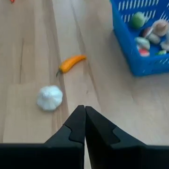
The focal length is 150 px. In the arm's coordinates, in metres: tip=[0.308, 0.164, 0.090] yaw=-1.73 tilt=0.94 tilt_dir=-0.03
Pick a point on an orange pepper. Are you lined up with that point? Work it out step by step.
Orange pepper: at (71, 62)
Going straight down, the gripper lands at: (93, 143)
Gap right in the picture ~ -0.027 m
Gap up in the picture ~ 0.124 m
Picture right, in the arm's axes = (cos(yaw), sin(yaw)) = (cos(-1.73), sin(-1.73)) = (-0.159, -0.987)
Picture up, in the arm's axes = (-sin(yaw), cos(yaw)) = (0.987, -0.159)
Move = gap right * picture right + gap up * picture up = -0.027 * (-0.159, -0.987) + 0.124 * (0.987, -0.159) = (0.127, 0.007) m
Target = tip + move = (0.308, 0.164) + (0.127, 0.007) = (0.435, 0.171) m
Distance to move = sqrt(0.127**2 + 0.007**2) = 0.127 m
Lined up (within 0.02 m)? 0.127 >= 0.02, so no
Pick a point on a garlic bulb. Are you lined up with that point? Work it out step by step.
Garlic bulb: at (49, 98)
Going straight down, the gripper lands at: (93, 143)
Gap right in the picture ~ -0.053 m
Gap up in the picture ~ 0.052 m
Picture right, in the arm's axes = (cos(yaw), sin(yaw)) = (cos(-1.73), sin(-1.73)) = (-0.159, -0.987)
Picture up, in the arm's axes = (-sin(yaw), cos(yaw)) = (0.987, -0.159)
Move = gap right * picture right + gap up * picture up = -0.053 * (-0.159, -0.987) + 0.052 * (0.987, -0.159) = (0.060, 0.044) m
Target = tip + move = (0.308, 0.164) + (0.060, 0.044) = (0.368, 0.208) m
Distance to move = sqrt(0.060**2 + 0.044**2) = 0.074 m
Lined up (within 0.02 m)? 0.074 >= 0.02, so no
